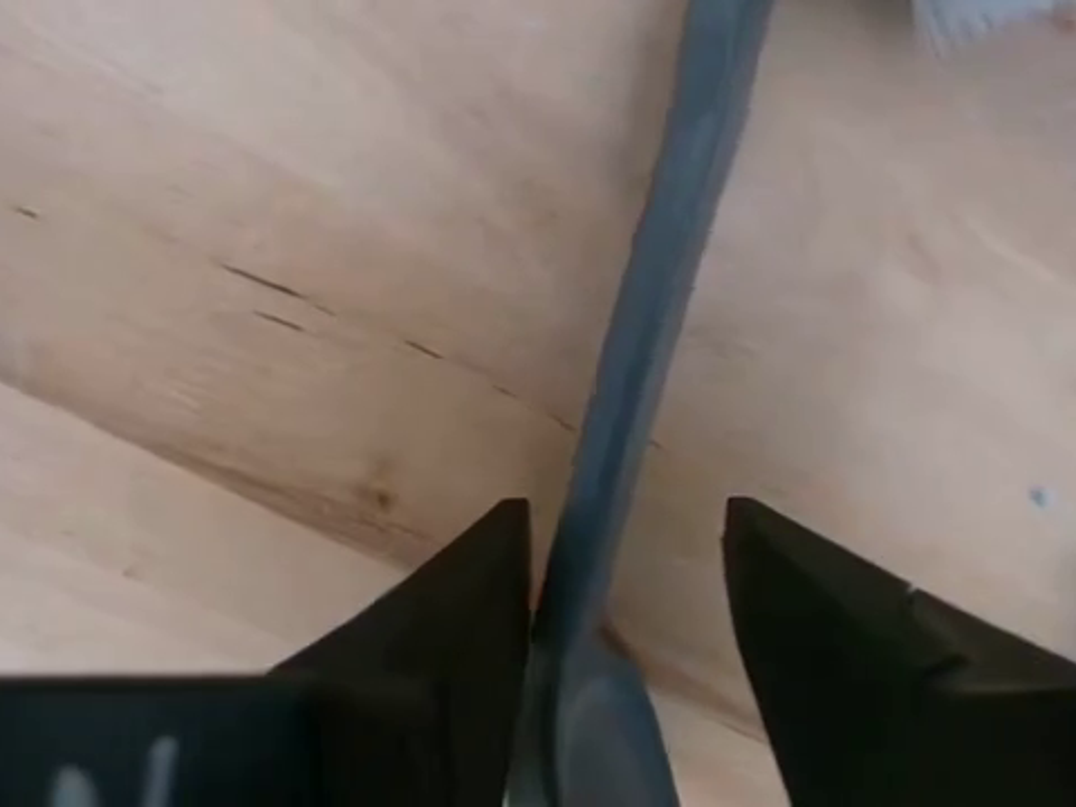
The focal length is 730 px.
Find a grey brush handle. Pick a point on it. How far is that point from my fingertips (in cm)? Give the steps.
Where the fingertips would meet: at (633, 537), depth ≈ 11.0 cm
Grey brush handle: at (722, 41), depth ≈ 10.0 cm
Forward = object depth - fingertip depth = 10.0 - 11.0 = -1.0 cm
Right of the fingertips ≈ 1.2 cm
Down from the fingertips ≈ -7.0 cm
Straight-line distance = √(forward² + right² + down²) = √((-1.0)² + 1.2² + (-7.0)²) = 7.2 cm
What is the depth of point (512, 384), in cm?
11.4
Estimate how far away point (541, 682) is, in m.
0.111
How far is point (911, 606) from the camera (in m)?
0.071
